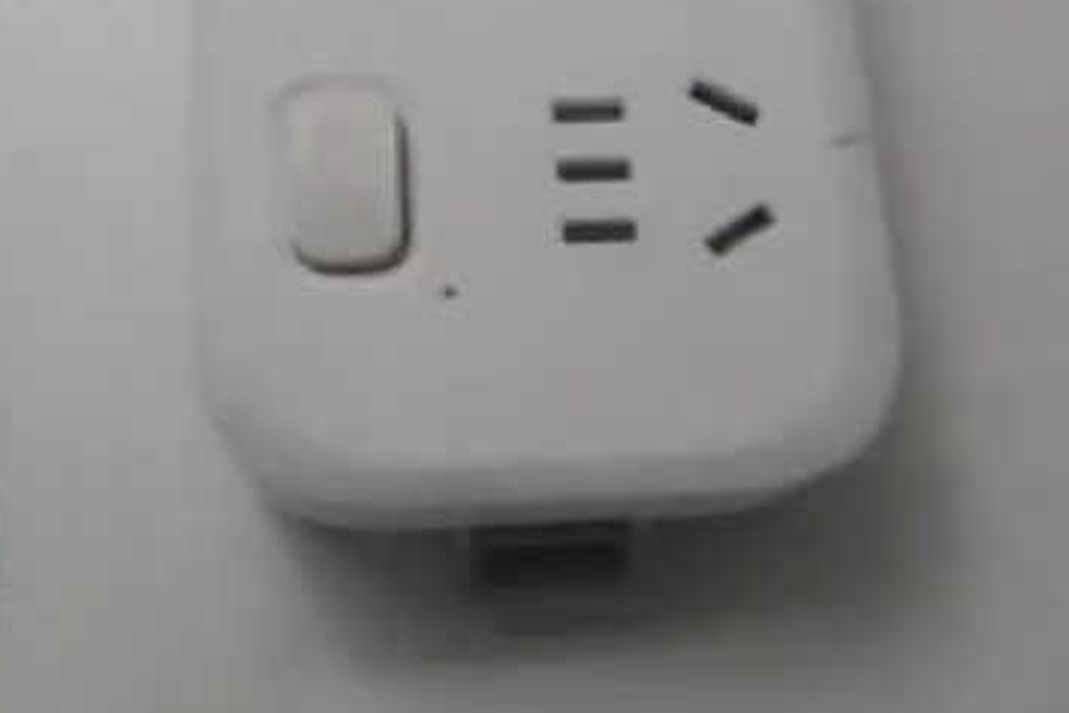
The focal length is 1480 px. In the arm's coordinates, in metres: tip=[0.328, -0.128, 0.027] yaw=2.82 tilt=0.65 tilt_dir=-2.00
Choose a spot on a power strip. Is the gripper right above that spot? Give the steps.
Power strip: pixel (543, 317)
Going straight down, the gripper lands at: (523, 559)
Error right in the image ≈ 0.001 m
Error up in the image ≈ 0.022 m
Image right, in the arm's axes = (cos(yaw), sin(yaw)) = (cos(2.82), sin(2.82)) = (-0.949, 0.316)
Image up, in the arm's axes = (-sin(yaw), cos(yaw)) = (-0.316, -0.949)
Move = error right * image right + error up * image up = 0.001 * (-0.949, 0.316) + 0.022 * (-0.316, -0.949) = (-0.008, -0.021) m
New position = tip + move = (0.328, -0.128) + (-0.008, -0.021) = (0.320, -0.149) m
Distance to move = sqrt((-0.008)^2 + (-0.021)^2) = 0.022 m
Lined up (within 0.02 m)? 0.022 >= 0.02, so no
